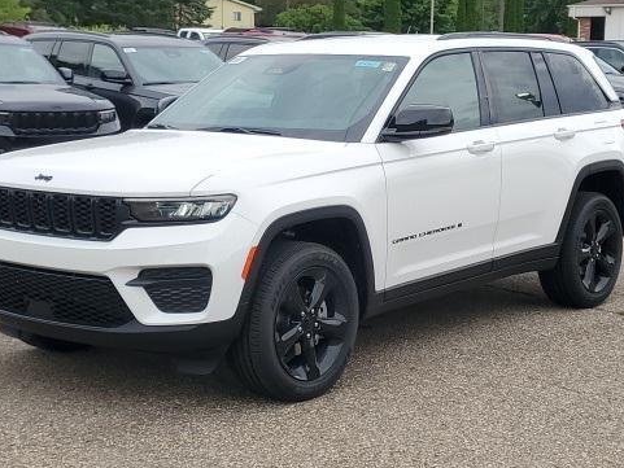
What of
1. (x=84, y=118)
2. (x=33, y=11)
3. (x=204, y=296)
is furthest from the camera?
(x=33, y=11)

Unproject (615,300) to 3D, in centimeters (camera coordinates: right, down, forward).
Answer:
(206, 45, 765)

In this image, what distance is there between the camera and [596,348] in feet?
21.0

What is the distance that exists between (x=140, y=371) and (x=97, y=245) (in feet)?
3.76

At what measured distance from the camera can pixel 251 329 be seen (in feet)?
16.7

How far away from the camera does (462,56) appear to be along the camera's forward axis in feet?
21.4

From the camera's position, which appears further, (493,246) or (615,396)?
(493,246)

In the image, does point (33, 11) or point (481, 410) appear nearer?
point (481, 410)

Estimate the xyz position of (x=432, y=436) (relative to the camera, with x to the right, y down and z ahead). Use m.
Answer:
(0.52, 0.88, 4.92)

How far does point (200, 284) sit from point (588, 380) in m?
2.14

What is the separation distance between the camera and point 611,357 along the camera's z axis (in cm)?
619

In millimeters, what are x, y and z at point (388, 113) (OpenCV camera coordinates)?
(397, -626, 5867)

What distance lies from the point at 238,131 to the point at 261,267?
3.70 ft

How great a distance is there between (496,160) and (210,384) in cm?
208

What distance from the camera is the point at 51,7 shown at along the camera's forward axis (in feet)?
247

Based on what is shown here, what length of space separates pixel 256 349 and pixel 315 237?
767mm

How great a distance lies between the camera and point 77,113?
12.1m

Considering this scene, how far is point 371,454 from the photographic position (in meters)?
4.70

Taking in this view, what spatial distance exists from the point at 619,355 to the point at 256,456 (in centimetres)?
248

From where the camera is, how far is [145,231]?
4890 millimetres

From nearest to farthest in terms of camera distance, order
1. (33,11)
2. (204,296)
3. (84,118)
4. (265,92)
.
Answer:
(204,296) < (265,92) < (84,118) < (33,11)

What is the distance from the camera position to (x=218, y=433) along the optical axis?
195 inches

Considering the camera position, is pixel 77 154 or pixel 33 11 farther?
pixel 33 11
